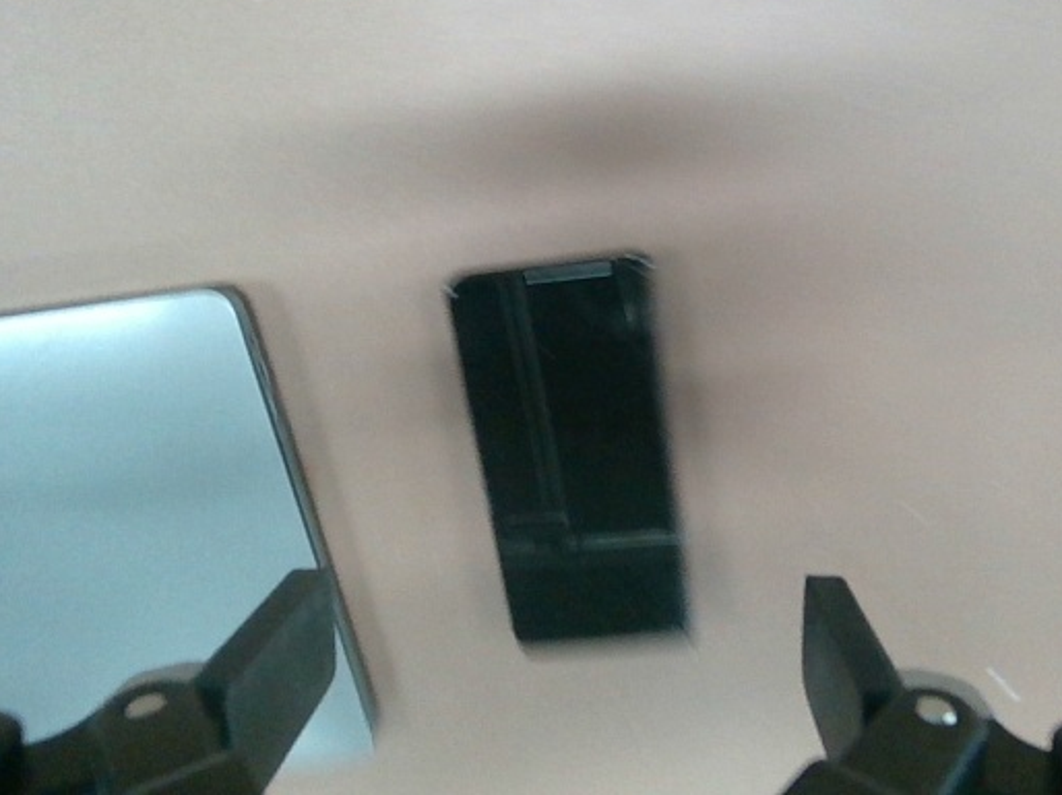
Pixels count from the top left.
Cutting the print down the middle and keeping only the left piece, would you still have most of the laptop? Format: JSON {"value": "yes"}
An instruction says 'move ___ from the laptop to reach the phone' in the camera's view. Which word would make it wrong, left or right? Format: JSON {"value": "left"}
